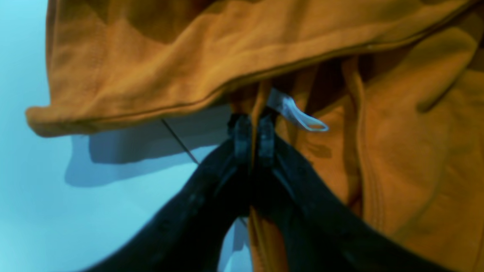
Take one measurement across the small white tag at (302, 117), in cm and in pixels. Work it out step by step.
True span ≈ 3.4 cm
Endpoints: (269, 94), (322, 131)
Span in the image = sqrt((322 - 269)^2 + (131 - 94)^2) = 65 px
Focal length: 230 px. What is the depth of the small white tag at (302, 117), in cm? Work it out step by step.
Distance from the camera = focal length * true span / span in the image = 230 * 3.4 / 65 = 12.0 cm
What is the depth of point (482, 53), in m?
0.134
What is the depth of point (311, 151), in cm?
12.2
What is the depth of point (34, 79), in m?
0.136
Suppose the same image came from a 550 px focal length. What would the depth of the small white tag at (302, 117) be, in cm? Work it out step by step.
Distance from the camera = focal length * true span / span in the image = 550 * 3.4 / 65 = 28.8 cm
